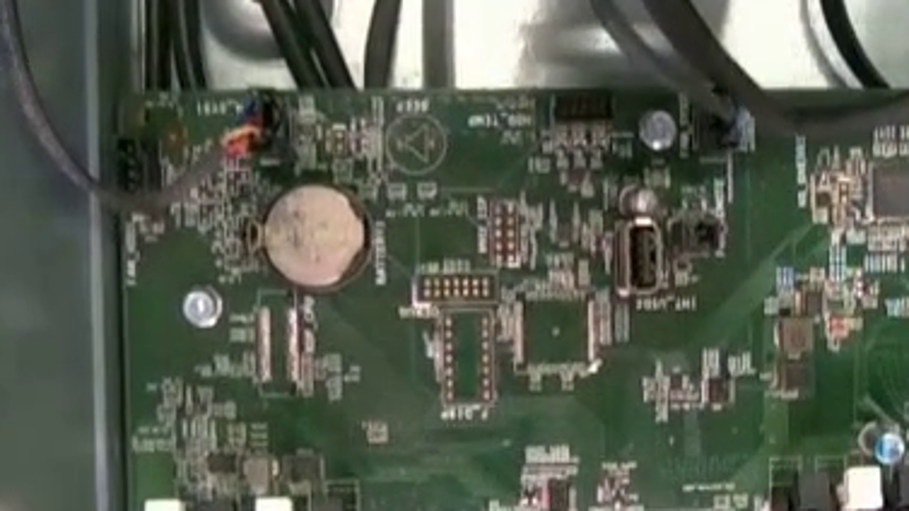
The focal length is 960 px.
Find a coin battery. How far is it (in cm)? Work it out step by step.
Pixel: (317, 232)
Edges: (277, 197), (354, 273)
Size in pixels = √((354 − 277)² + (273 − 197)²) = 108 px
Physical size ≈ 2.1 cm
Distance = focal length × physical size / size in pixels = 960 × 2.1 / 108 = 18.7 cm
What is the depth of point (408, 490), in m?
0.199
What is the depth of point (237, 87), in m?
0.211
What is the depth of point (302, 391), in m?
0.197
